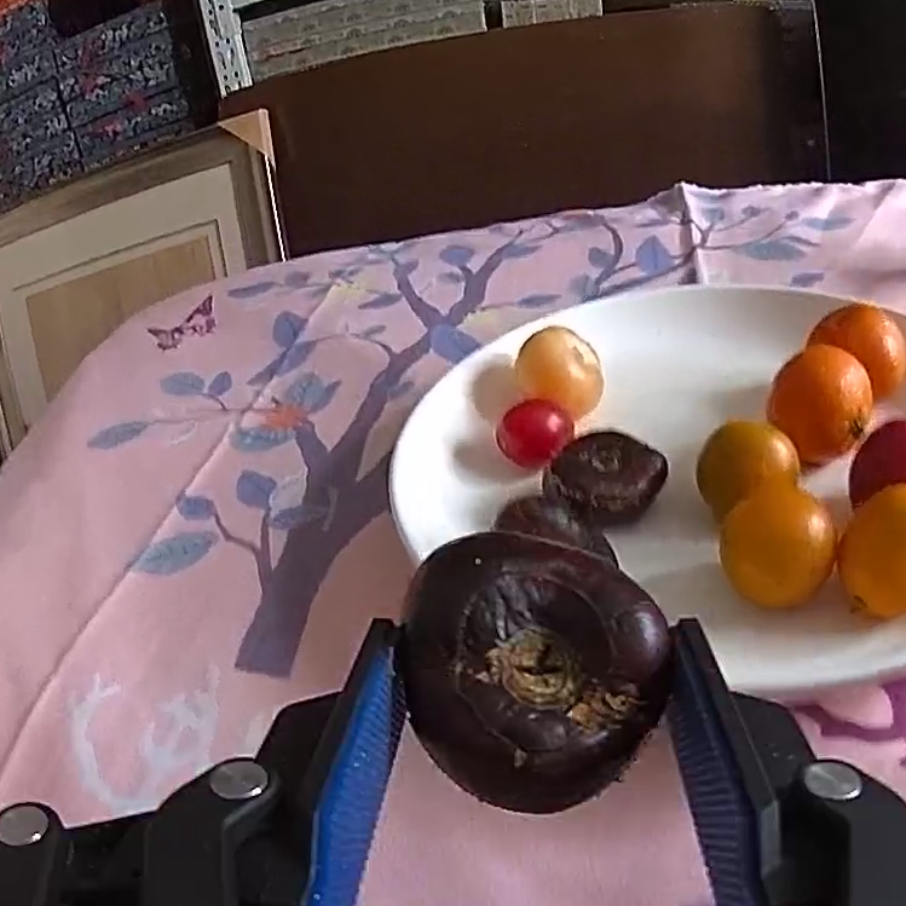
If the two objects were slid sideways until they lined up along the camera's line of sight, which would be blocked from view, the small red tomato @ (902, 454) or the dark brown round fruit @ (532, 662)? the small red tomato
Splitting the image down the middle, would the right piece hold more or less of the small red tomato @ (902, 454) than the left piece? more
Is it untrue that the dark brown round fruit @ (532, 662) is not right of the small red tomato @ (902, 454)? no
